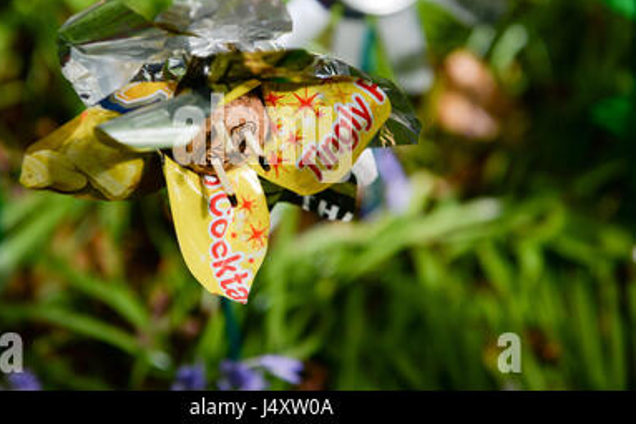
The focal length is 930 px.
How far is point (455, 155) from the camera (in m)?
0.618
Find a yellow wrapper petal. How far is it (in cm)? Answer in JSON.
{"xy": [220, 228], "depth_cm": 35.6}
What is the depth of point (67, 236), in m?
0.562
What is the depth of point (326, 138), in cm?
35.7
